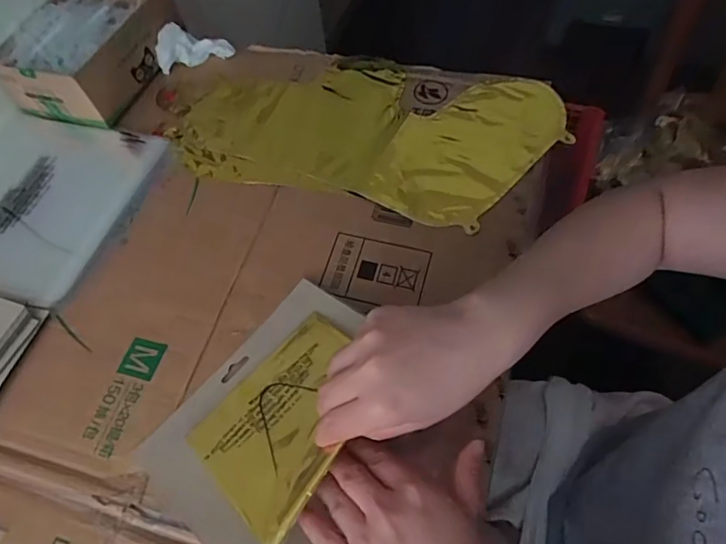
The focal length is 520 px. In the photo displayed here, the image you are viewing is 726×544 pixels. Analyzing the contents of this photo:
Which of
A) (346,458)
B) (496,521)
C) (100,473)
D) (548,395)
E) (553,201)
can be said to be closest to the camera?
(346,458)

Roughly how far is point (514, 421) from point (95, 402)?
0.408 metres

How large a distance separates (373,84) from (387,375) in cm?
41.2

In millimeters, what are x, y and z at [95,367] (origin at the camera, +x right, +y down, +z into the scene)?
(-229, 82, 448)

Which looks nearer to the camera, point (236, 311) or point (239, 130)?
point (236, 311)

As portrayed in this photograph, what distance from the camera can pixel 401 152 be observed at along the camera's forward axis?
553 millimetres

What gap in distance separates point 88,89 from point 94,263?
0.649ft

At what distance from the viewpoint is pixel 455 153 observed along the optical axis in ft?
1.811

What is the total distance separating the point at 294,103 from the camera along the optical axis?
0.599 metres

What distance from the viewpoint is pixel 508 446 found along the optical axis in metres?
0.558

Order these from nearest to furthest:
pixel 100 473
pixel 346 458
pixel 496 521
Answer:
pixel 346 458, pixel 100 473, pixel 496 521

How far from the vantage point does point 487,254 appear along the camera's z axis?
19.34 inches

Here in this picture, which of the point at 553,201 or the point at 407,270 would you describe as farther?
the point at 553,201

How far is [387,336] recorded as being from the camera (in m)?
0.304

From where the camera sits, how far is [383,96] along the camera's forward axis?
1.927 feet

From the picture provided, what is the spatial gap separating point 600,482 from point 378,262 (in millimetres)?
270

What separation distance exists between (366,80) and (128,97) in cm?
27.6

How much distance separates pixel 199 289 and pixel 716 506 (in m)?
0.408

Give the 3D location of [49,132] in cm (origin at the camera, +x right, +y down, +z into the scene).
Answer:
(-36.7, -16.3, 61.2)

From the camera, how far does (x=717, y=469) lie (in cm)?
29.1

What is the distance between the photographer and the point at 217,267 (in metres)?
0.486

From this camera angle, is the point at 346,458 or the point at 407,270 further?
the point at 407,270

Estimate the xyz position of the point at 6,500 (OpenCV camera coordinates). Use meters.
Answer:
(-0.271, 0.174, 0.399)
